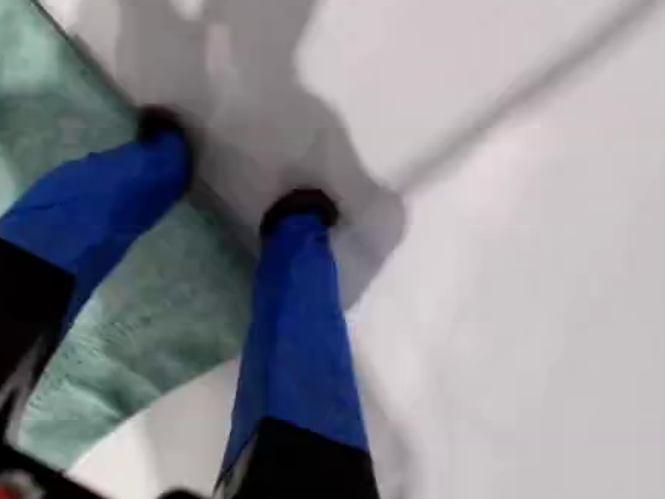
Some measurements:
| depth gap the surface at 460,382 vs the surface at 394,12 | 4 centimeters. |
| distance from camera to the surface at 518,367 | 22 centimeters. |
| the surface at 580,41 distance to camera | 17 centimeters. |
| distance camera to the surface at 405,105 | 19 centimeters. |
